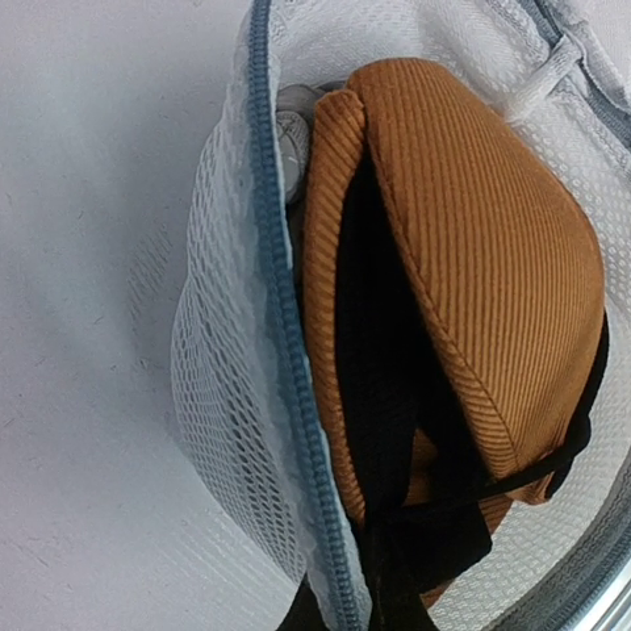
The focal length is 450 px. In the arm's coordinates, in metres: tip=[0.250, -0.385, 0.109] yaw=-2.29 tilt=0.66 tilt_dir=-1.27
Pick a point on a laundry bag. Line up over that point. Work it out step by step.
Laundry bag: at (611, 88)
Going straight down, the gripper lands at: (274, 453)
Gap right in the picture ≈ 0.072 m
Gap up in the picture ≈ 0.119 m
Picture right, in the arm's axes = (cos(yaw), sin(yaw)) = (cos(-2.29), sin(-2.29)) = (-0.659, -0.752)
Picture up, in the arm's axes = (-sin(yaw), cos(yaw)) = (0.752, -0.659)
Move = gap right * picture right + gap up * picture up = 0.072 * (-0.659, -0.752) + 0.119 * (0.752, -0.659) = (0.042, -0.133) m
Target = tip + move = (0.250, -0.385) + (0.042, -0.133) = (0.292, -0.518) m
Distance to move = sqrt(0.042^2 + (-0.133)^2) = 0.139 m
Lined up before moving (within 0.02 m)? 0.139 >= 0.02, so no
